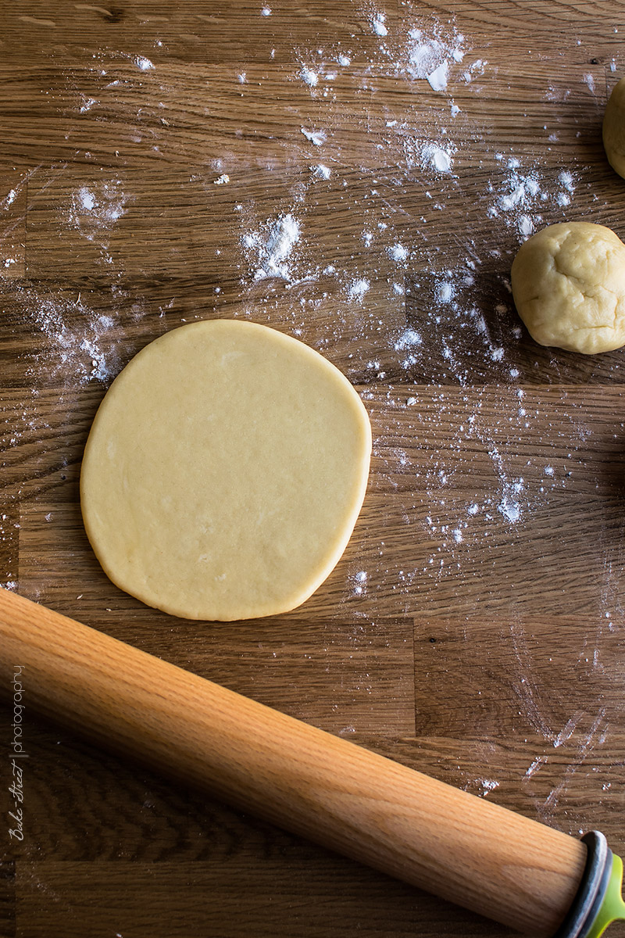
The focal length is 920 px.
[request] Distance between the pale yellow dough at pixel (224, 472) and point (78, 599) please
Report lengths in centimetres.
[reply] about 8.4 cm
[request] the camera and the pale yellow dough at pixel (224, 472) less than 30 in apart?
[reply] yes
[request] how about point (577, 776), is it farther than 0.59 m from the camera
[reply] no
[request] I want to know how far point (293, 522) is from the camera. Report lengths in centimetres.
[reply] about 39.8 cm
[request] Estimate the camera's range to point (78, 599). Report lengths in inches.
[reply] about 15.8 in
